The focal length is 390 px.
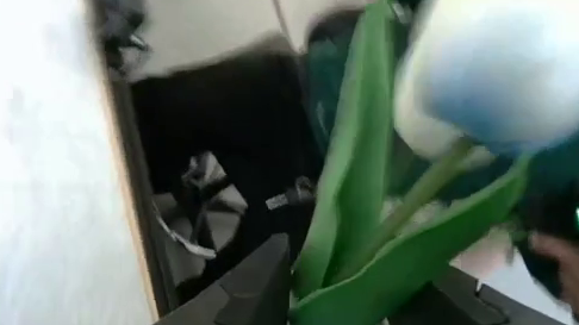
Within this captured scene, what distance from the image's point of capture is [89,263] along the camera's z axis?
11.64 inches

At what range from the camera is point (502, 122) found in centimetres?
7.6

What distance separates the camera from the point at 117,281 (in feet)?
1.00

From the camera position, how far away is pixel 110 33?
382 millimetres

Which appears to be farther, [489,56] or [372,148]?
[372,148]

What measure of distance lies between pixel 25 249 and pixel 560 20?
31.9 cm

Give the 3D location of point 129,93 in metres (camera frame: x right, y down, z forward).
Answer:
(-0.156, -0.067, 0.387)

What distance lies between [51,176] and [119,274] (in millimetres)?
92

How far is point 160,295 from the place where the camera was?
326 mm

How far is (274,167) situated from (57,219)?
1.638 feet

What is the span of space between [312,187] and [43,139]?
19.48 inches

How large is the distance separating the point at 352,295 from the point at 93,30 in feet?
1.31

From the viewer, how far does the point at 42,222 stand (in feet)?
0.93

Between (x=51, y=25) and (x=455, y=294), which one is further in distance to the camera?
(x=51, y=25)

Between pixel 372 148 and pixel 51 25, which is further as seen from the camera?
pixel 51 25

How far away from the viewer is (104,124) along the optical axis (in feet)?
1.17

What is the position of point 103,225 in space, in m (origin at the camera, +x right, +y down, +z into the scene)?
(-0.151, 0.052, 0.316)

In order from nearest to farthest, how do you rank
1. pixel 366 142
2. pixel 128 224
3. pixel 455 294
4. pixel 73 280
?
1. pixel 455 294
2. pixel 366 142
3. pixel 73 280
4. pixel 128 224

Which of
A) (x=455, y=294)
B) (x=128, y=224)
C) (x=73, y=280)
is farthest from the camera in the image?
(x=128, y=224)

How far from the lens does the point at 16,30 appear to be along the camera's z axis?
1.088ft

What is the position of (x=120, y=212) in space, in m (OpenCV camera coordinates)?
(-0.143, 0.043, 0.331)

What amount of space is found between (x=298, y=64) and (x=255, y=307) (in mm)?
757

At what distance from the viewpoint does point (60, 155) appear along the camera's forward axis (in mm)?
314
